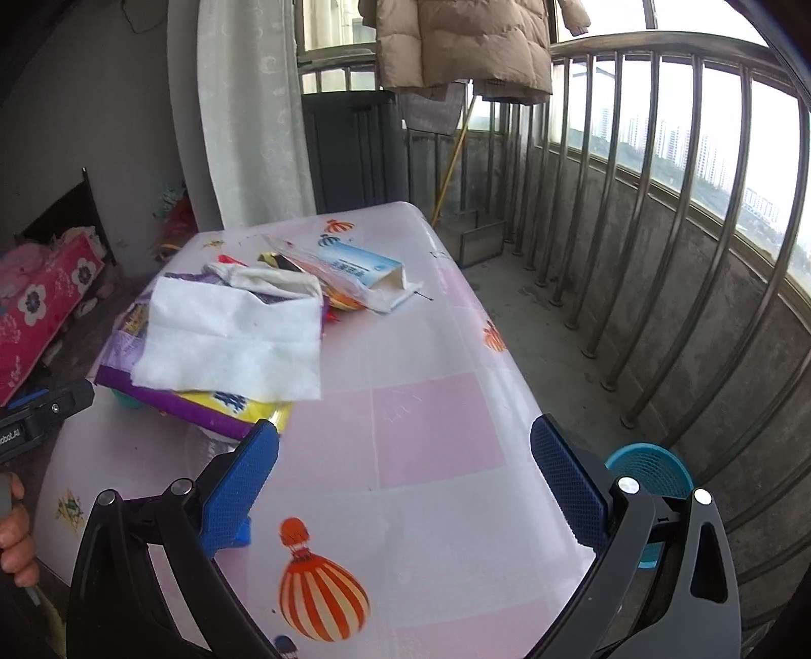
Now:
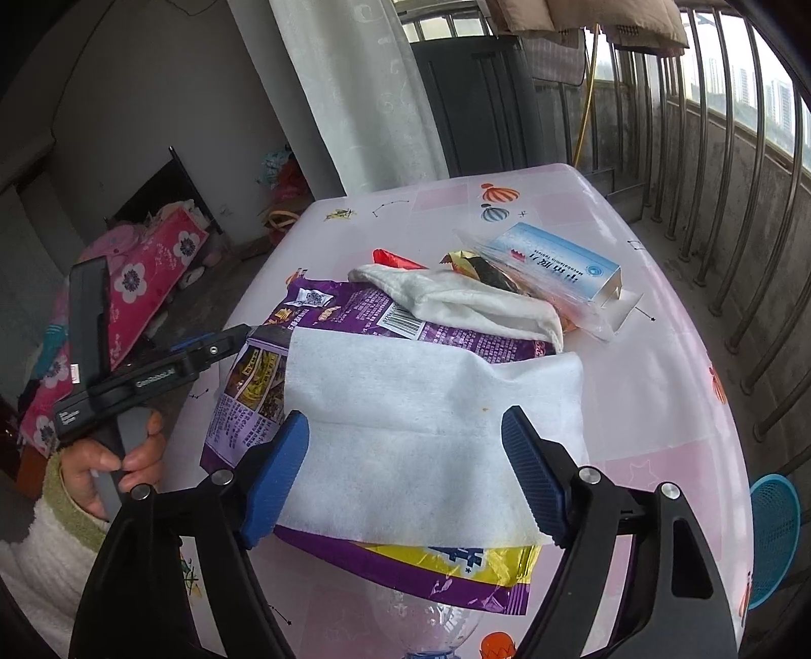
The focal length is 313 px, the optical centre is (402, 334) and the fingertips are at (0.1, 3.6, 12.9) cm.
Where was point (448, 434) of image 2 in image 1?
[234, 338]
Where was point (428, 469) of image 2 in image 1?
[219, 355]
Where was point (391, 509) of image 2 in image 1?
[195, 373]
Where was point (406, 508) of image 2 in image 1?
[203, 372]
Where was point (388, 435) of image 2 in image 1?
[200, 336]
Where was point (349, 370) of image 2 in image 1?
[183, 295]
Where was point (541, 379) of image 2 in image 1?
[290, 307]
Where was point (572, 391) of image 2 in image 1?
[314, 316]
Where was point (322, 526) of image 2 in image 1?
[157, 382]
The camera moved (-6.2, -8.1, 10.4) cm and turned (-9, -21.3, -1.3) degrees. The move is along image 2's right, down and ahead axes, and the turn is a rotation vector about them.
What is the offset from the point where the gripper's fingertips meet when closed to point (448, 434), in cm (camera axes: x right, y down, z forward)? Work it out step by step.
In image 1: (234, 338)
Lens distortion: noticeable, but triangulation still works here
With the camera's turn undone = (234, 338) rotated by (9, 21.3, 1.3) degrees = (364, 288)
Shift in y = 288 - 434 = -146 px
Pixels from centre = 288 - 334 = -46 px
Depth = (focal length × move down - pixels from centre × move ahead) / shift = (313 × (-8.1) - (-46) × 10.4) / (-146) = (-2535.3 - (-478.4)) / (-146) = -2056.9 / (-146) = 14.1 cm
Right of the camera ≈ 2.2 cm
Down from the camera ≈ 4.7 cm
From the fingertips = (right, down, depth) - fingertips = (2.2, 4.7, 14.1) - (0.1, 3.6, 12.9) = (2.1, 1.1, 1.2) cm
Would closing now pinch that exact spot? maybe
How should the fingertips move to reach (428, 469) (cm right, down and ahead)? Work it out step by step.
In image 1: (219, 355)
Lens distortion: noticeable, but triangulation still works here
With the camera's turn undone = (219, 355) rotated by (9, 21.3, 1.3) degrees = (352, 303)
Shift in y = 303 - 469 = -166 px
Pixels from centre = 303 - 334 = -31 px
Depth = (focal length × move down - pixels from centre × move ahead) / shift = (313 × (-8.1) - (-31) × 10.4) / (-166) = (-2535.3 - (-322.4)) / (-166) = -2212.9 / (-166) = 13.3 cm
Right of the camera ≈ 1.2 cm
Down from the camera ≈ 6.2 cm
From the fingertips = (right, down, depth) - fingertips = (1.2, 6.2, 13.3) - (0.1, 3.6, 12.9) = (1.1, 2.6, 0.4) cm
Would closing now pinch that exact spot? no
